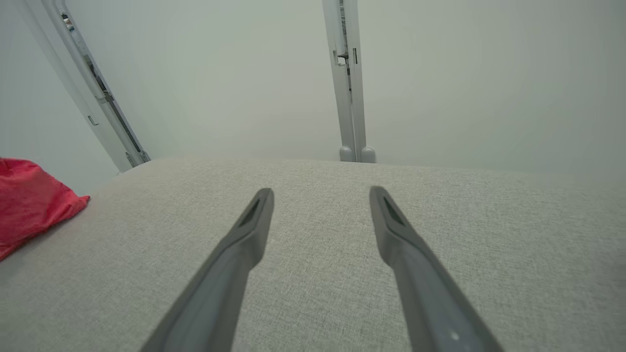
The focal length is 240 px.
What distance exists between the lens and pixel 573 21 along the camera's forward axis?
1.336 ft

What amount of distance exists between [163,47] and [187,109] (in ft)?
0.707

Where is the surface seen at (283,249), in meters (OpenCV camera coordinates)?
(-0.029, 0.074, 0.243)

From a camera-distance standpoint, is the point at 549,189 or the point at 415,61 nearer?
the point at 549,189

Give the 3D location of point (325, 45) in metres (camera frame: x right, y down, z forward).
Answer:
(0.032, -0.329, 0.607)

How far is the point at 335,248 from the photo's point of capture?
0.763 ft

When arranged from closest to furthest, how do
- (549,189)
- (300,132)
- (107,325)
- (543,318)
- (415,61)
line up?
1. (543,318)
2. (107,325)
3. (549,189)
4. (415,61)
5. (300,132)

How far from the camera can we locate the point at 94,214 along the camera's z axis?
390mm

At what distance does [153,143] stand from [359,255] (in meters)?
1.200

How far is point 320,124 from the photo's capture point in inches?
28.89

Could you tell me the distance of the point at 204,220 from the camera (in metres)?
0.309

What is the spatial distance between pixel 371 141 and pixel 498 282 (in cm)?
55.3

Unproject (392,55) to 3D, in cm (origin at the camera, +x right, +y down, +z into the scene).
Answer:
(18.6, -28.1, 56.0)

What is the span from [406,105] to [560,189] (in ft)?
1.309

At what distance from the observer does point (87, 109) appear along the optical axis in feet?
2.714

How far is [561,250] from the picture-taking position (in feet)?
0.630

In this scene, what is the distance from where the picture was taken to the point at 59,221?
388mm

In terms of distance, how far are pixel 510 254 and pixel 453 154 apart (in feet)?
1.589

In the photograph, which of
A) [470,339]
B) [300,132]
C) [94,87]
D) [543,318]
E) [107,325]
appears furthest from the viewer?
[94,87]

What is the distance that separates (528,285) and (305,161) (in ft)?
1.069

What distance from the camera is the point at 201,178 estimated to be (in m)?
0.429

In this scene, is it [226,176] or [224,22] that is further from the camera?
[224,22]

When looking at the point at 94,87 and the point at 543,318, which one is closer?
the point at 543,318
